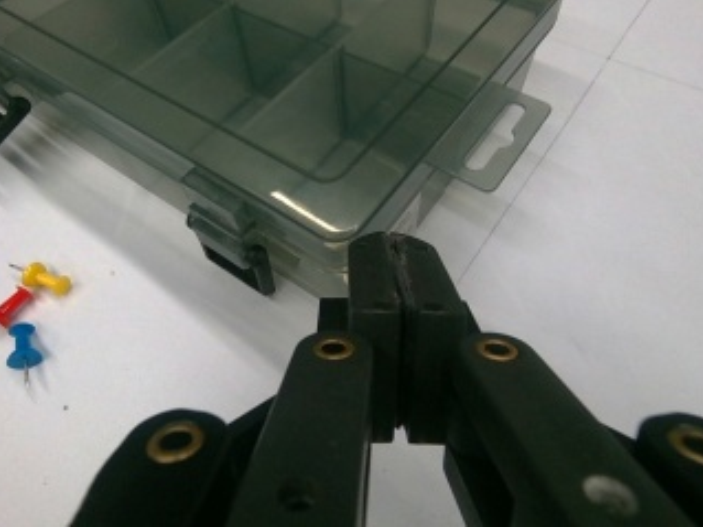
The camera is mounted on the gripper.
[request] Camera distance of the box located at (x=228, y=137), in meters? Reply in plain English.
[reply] Looks like 0.130 m.
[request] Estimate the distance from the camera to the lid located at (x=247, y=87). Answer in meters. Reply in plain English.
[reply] Approximately 0.197 m.
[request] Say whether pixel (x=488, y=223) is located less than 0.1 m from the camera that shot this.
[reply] Nope.
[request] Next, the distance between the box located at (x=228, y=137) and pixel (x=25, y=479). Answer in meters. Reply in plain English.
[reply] I'd say 0.110 m.
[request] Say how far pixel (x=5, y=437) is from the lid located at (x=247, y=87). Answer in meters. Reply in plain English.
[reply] I'd say 0.149 m.
